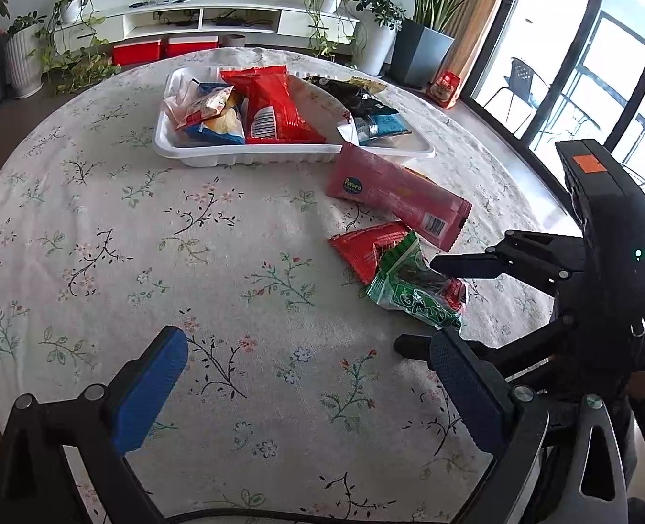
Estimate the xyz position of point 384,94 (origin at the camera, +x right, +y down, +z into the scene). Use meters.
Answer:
(0.109, -0.281, 0.436)

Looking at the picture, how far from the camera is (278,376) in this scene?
0.491ft

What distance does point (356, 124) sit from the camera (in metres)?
0.290

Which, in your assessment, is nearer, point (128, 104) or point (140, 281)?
point (140, 281)

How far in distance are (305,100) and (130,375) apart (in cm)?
30.1

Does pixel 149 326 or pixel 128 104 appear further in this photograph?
pixel 128 104

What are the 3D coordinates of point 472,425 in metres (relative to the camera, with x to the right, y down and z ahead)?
(0.045, 0.049, 0.070)

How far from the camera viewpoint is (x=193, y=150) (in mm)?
195

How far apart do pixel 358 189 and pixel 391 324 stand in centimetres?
11.1

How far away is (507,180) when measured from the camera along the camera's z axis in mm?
370

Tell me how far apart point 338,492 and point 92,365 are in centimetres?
14.8

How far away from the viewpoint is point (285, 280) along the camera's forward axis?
0.187 metres

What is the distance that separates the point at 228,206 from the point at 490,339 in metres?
0.224

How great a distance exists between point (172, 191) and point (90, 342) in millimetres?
131

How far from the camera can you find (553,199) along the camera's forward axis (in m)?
1.695

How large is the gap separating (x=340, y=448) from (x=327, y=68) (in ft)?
1.794

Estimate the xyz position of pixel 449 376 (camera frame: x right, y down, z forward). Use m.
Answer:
(0.044, 0.040, 0.091)

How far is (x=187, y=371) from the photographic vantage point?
13.9 cm

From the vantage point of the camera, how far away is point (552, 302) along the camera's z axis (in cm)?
23.4

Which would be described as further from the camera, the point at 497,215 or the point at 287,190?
the point at 497,215

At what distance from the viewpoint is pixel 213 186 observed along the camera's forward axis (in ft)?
0.717

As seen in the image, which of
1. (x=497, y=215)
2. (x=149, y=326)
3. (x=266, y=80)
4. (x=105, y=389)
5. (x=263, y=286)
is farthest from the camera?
(x=497, y=215)

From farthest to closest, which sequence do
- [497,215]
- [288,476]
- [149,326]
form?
[497,215] → [149,326] → [288,476]
